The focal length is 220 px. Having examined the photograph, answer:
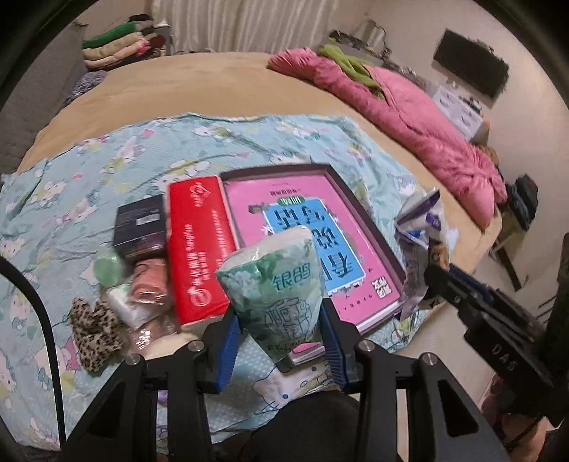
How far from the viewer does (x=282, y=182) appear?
39.2cm

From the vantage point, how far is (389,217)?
414mm

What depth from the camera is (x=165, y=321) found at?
0.680ft

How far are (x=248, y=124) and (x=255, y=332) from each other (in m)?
0.546

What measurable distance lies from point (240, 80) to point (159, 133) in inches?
20.59

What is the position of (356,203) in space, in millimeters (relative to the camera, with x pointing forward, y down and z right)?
(380, -84, 137)

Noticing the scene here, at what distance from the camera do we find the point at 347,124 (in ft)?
1.944

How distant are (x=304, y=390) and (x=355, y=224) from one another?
290 mm

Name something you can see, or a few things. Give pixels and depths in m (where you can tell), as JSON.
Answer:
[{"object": "dark box", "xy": [142, 227], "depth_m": 0.227}, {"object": "red box", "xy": [195, 248], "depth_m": 0.204}, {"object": "green-and-white tissue pack", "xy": [281, 291], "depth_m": 0.098}, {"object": "leopard scrunchie", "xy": [94, 324]}, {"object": "pink tray", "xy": [369, 220], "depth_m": 0.362}]

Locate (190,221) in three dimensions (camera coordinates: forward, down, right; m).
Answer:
(0.218, -0.029, -0.099)

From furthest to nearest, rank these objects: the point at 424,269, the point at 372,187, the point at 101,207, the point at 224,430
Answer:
the point at 372,187 → the point at 101,207 → the point at 224,430 → the point at 424,269

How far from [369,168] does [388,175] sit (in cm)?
5.1

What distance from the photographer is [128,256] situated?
9.01 inches

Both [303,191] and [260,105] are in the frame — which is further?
[260,105]

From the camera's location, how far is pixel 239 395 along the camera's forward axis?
0.208 m

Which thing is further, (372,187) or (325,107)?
(325,107)

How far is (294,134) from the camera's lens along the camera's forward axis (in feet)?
1.700

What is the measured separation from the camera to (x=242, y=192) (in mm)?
354
